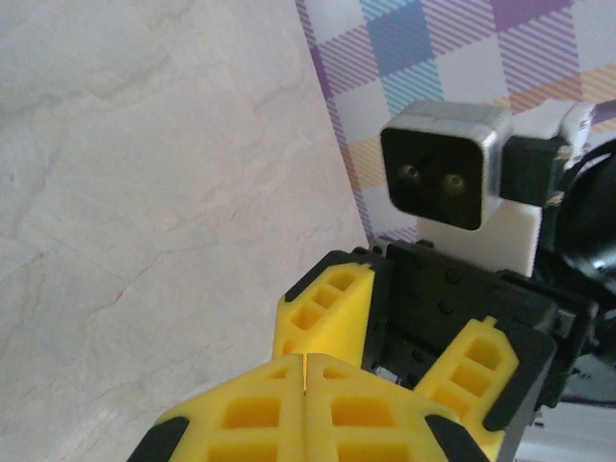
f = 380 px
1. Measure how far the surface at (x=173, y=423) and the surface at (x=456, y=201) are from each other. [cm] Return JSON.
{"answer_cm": 12.0}
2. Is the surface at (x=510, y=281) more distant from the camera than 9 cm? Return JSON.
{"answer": true}
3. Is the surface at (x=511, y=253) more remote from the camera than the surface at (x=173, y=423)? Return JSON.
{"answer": true}
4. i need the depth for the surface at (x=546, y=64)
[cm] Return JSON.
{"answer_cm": 52.4}
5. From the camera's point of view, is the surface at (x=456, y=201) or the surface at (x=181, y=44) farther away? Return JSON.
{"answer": "surface at (x=181, y=44)"}
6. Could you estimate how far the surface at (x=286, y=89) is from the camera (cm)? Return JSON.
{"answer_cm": 49.6}
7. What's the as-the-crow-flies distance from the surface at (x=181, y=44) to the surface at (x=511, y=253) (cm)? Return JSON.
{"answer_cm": 32.3}
